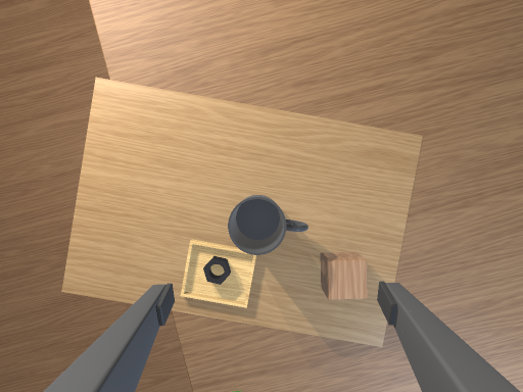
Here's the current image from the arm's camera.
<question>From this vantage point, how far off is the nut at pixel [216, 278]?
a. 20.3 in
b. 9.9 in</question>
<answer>a.</answer>
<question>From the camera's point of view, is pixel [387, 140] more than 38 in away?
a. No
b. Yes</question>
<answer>a.</answer>
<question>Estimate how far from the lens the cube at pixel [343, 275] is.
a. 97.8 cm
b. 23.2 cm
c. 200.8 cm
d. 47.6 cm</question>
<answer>d.</answer>
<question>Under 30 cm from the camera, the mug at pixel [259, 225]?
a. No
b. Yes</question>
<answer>a.</answer>
